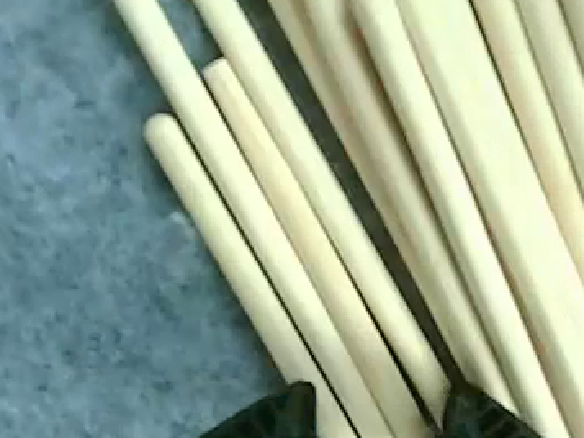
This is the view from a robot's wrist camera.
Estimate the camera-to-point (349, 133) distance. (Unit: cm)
11.5 cm.
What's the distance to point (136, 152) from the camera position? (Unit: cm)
12.0 cm.
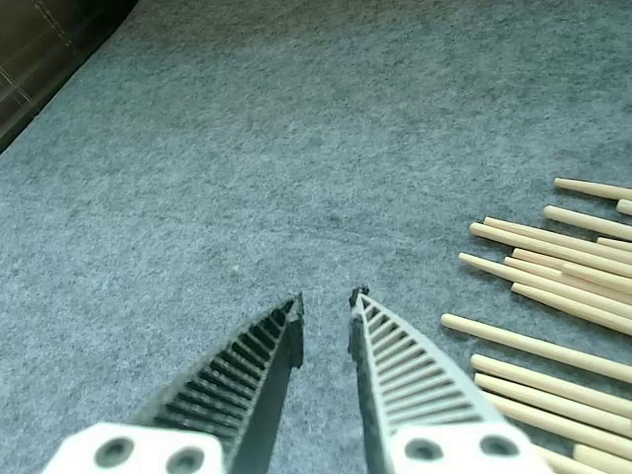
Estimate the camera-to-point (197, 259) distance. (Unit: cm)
25.8 cm.
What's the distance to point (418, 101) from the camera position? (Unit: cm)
27.4 cm.
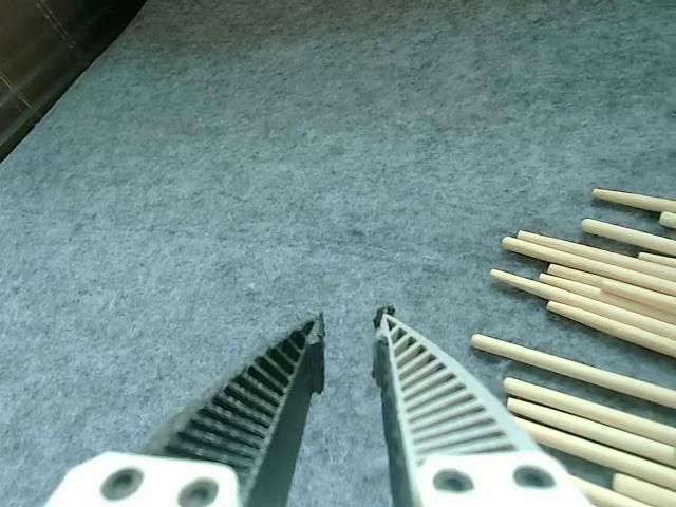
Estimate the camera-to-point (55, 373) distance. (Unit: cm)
25.5 cm.
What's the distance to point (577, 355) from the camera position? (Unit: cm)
17.6 cm.
